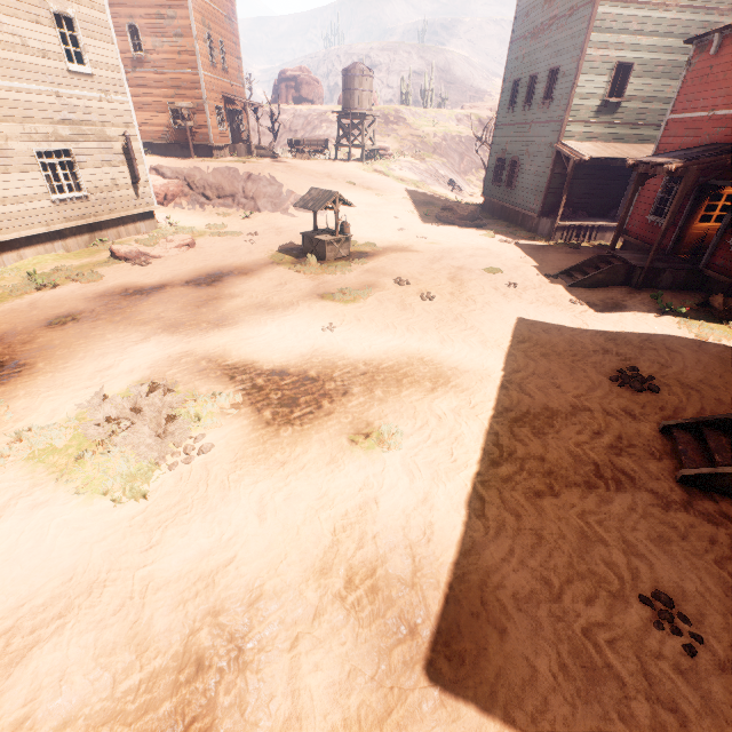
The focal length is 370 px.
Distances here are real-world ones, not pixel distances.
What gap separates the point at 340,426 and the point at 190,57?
2971 cm

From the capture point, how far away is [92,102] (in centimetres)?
1345

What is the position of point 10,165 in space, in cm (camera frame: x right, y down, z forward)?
(-1106, -625, 1140)

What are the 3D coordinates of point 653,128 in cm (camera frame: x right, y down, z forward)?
(1341, -1106, 1706)

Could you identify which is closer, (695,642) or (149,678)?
(149,678)

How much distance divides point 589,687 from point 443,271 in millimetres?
11565

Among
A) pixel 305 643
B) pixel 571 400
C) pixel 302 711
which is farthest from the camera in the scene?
pixel 571 400

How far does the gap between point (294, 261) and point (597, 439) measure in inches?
447

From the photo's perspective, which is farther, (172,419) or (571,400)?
(571,400)

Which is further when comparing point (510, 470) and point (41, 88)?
point (41, 88)

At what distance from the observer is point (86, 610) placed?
139 inches

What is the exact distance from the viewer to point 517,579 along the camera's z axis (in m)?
3.87

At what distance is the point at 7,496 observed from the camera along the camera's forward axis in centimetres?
460

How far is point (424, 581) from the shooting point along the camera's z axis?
384 centimetres

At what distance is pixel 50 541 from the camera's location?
13.5 feet

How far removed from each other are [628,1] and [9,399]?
23.9m

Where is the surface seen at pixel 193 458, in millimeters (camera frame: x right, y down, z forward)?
(-2420, 1294, 5145)

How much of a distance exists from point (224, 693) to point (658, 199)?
1793 cm

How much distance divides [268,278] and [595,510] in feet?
35.0

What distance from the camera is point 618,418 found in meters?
6.29

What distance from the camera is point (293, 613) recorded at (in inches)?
141

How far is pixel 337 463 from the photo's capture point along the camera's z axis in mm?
5172

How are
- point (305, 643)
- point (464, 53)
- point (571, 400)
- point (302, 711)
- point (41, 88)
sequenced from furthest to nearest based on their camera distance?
point (464, 53), point (41, 88), point (571, 400), point (305, 643), point (302, 711)
